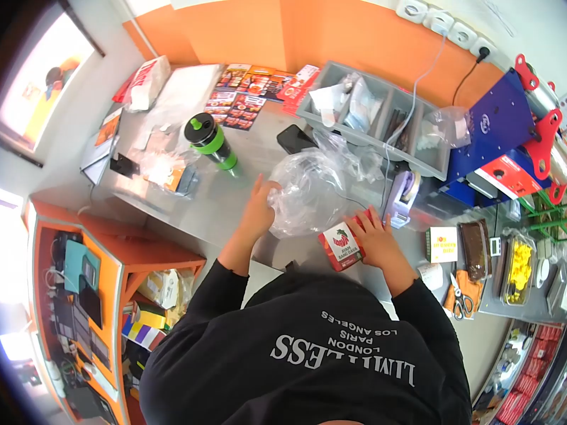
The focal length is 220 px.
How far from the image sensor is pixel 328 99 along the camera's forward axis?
58.0 centimetres

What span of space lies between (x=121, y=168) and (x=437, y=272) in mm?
1197

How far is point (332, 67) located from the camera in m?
0.63

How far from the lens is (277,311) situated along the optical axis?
0.867 ft

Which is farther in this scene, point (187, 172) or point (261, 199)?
point (187, 172)

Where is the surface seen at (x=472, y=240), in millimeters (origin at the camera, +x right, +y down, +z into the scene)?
(628, 94, 518)

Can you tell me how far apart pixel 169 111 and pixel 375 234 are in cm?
88.0

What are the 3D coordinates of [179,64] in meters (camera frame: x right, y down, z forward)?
(-0.533, -0.713, 0.790)

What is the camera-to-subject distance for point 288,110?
2.285ft

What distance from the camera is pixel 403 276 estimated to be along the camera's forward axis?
1.275 ft

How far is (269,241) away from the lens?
2.487ft

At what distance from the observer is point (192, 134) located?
48.2 cm

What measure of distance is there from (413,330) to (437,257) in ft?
1.20

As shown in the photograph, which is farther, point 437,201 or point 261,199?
point 437,201

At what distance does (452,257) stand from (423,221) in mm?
465

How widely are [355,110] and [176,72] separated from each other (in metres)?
0.81

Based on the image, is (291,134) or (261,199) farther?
(291,134)

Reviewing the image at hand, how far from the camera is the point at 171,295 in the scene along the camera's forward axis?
1111mm

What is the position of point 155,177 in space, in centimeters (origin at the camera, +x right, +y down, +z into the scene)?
(-43.1, -11.6, 63.0)

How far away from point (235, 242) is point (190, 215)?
147.0 centimetres

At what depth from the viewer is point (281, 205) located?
58.7 cm
